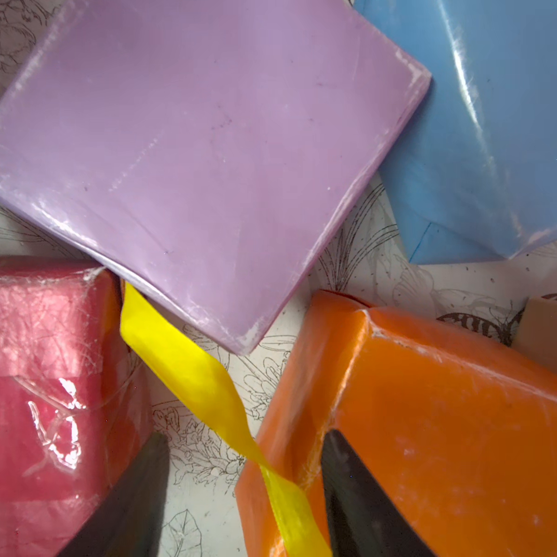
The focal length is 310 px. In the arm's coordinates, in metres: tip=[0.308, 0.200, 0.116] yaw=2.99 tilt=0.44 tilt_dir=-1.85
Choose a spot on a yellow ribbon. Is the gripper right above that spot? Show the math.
Yellow ribbon: pixel (192, 372)
Spot straight below the gripper: (244, 420)
Error right in the picture: about -0.019 m
Error up in the picture: about 0.015 m
Picture right, in the arm's axes = (cos(yaw), sin(yaw)) = (cos(2.99), sin(2.99)) = (-0.989, 0.151)
Picture up, in the arm's axes = (-sin(yaw), cos(yaw)) = (-0.151, -0.989)
Move = error right * picture right + error up * picture up = -0.019 * (-0.989, 0.151) + 0.015 * (-0.151, -0.989) = (0.017, -0.018) m
Target = tip + move = (0.308, 0.200) + (0.017, -0.018) = (0.325, 0.182) m
Length of the move = sqrt(0.017^2 + (-0.018)^2) = 0.025 m
Lined up (within 0.02 m)? 0.025 >= 0.02, so no
